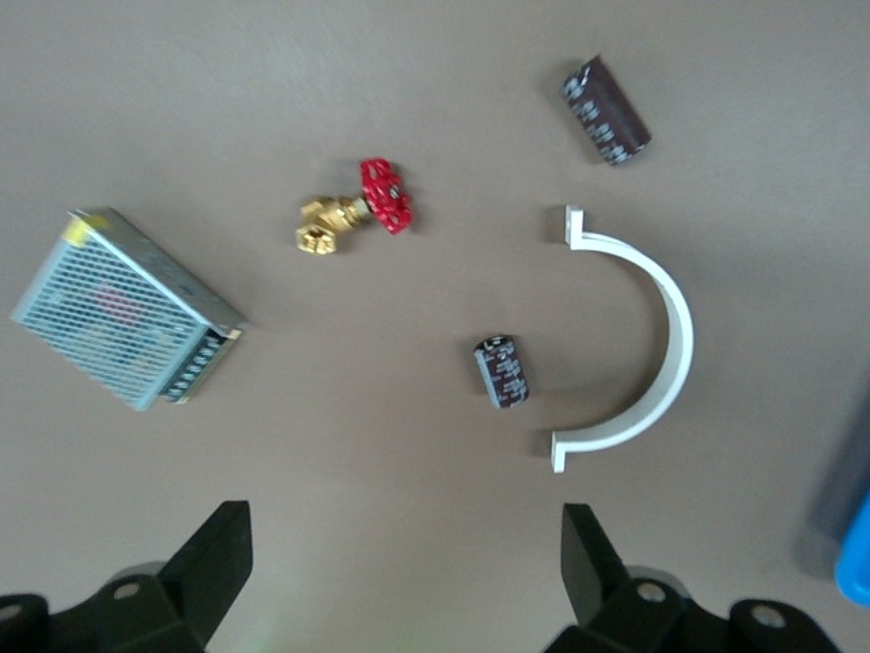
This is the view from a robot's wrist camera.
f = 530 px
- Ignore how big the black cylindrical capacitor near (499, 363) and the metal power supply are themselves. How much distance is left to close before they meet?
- 17.3 cm
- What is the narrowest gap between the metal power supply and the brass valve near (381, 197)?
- 8.1 cm
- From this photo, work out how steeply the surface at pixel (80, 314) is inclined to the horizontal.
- 8 degrees
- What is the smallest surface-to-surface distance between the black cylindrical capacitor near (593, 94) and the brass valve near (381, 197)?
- 11.4 cm
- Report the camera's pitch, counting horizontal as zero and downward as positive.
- 71 degrees
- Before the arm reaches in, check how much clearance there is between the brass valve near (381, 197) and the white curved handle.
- 10.1 cm
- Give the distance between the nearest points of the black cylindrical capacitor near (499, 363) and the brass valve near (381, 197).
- 10.2 cm
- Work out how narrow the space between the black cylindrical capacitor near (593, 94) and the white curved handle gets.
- 3.3 cm
